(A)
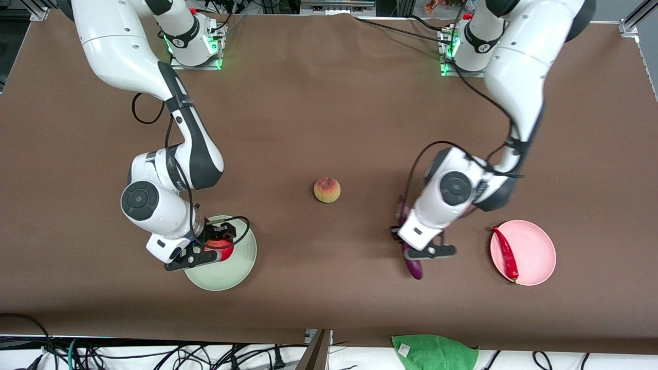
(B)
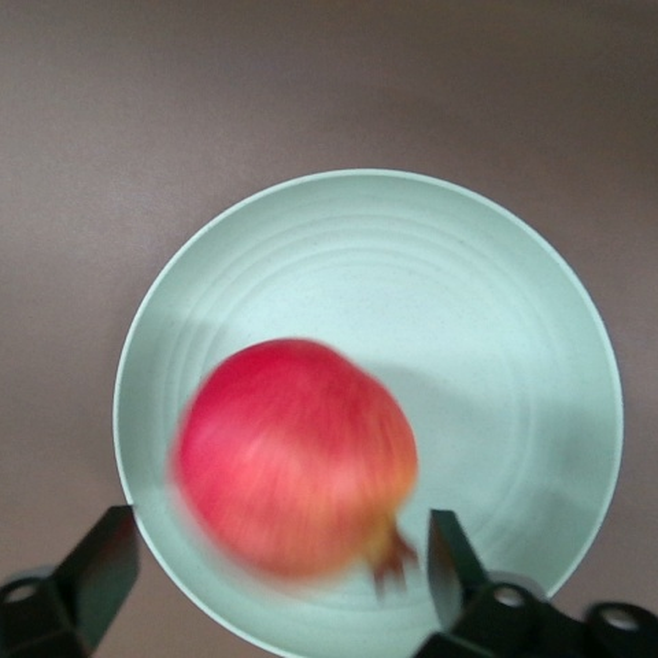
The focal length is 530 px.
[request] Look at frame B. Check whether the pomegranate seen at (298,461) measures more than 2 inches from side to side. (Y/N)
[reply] Y
